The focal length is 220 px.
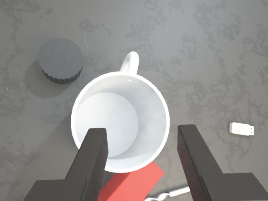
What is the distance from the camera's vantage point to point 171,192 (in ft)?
0.954

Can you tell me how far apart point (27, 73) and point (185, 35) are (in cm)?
23.0

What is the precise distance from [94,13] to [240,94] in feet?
0.851

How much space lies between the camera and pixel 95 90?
25.6 cm

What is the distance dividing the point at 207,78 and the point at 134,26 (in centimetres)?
13.8

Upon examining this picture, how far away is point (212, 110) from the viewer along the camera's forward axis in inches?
13.19

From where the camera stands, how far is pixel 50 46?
254 millimetres

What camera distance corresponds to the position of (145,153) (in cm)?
21.8

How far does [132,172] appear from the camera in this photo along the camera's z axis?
24.3 cm

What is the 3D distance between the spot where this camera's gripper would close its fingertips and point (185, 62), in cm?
21.3

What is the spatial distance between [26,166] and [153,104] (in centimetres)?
16.4

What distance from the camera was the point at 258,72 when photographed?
37.1 centimetres

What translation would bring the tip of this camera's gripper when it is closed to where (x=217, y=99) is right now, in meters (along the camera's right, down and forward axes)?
(0.125, -0.030, 0.187)

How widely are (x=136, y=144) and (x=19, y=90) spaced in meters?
0.155

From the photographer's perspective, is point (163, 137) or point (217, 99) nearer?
point (163, 137)

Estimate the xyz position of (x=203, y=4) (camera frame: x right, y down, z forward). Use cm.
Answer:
(11.4, -15.8, 35.8)

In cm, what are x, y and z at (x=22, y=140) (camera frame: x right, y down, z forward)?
(-13.0, 4.6, 25.9)

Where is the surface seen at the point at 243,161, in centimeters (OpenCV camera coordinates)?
(17.2, 9.5, 33.8)

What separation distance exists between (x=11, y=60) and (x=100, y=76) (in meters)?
0.141

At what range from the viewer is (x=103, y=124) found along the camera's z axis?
283mm

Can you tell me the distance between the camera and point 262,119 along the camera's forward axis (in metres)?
0.359
